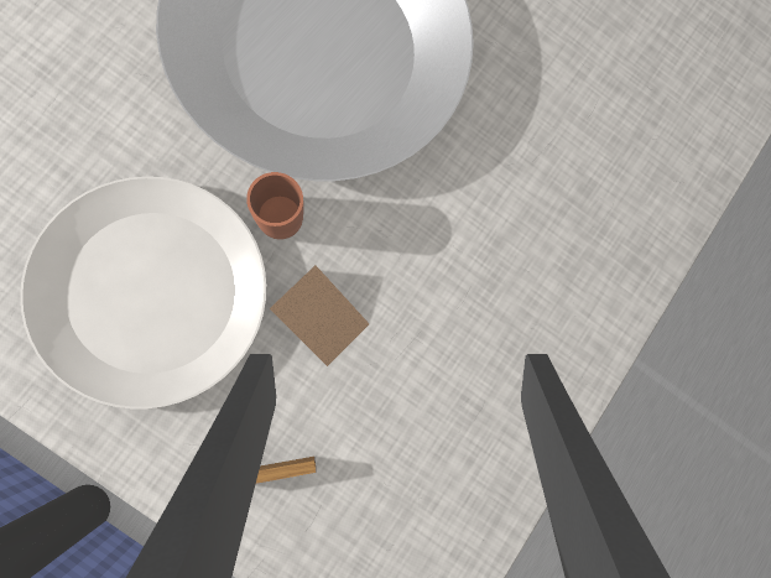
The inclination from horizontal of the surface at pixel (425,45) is 32 deg.
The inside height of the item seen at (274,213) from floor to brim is 2 in.
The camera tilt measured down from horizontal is 81 deg.
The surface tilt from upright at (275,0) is 90 deg.
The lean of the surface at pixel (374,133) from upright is 58 deg.
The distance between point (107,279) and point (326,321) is 7 in.
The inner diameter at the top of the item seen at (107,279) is 7 in.
